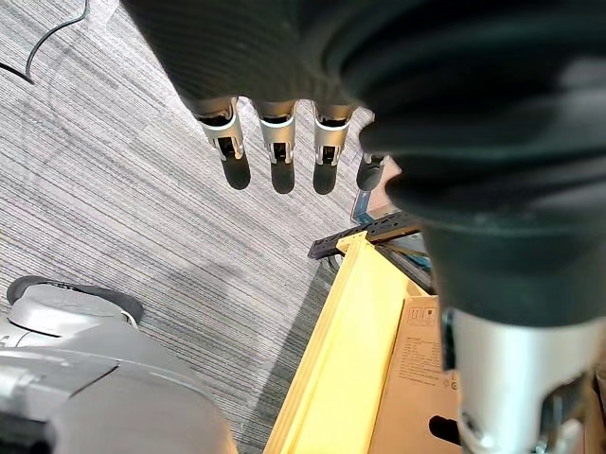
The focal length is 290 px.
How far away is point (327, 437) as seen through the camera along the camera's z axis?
450mm

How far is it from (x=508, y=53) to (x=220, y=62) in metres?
0.06

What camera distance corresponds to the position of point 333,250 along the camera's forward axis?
2.196ft

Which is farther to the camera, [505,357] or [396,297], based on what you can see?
[396,297]

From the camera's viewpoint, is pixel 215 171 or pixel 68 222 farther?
pixel 215 171

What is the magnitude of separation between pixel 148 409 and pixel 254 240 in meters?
0.56

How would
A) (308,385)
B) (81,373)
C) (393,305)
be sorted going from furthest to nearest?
1. (393,305)
2. (308,385)
3. (81,373)

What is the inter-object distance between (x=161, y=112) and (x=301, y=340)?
60.3 cm

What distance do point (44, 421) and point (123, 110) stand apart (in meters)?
0.64

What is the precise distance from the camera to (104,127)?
1.795 ft

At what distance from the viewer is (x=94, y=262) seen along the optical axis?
0.51 m

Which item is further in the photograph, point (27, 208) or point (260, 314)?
point (260, 314)

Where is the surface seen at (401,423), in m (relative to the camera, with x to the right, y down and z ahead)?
(0.144, 0.300, 0.463)

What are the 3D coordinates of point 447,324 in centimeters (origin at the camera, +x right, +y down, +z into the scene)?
(3.1, 2.0, 6.6)

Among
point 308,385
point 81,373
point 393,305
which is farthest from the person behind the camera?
point 393,305

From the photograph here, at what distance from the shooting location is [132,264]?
1.785ft

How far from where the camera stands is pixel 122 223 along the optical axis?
1.793 ft

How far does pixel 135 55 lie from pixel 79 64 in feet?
0.36

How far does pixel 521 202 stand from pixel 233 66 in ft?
0.24

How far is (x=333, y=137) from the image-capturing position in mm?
150

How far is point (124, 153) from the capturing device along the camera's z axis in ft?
1.83

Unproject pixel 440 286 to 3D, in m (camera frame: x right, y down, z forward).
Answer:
(0.028, 0.011, 0.062)

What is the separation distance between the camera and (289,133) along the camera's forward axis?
155mm
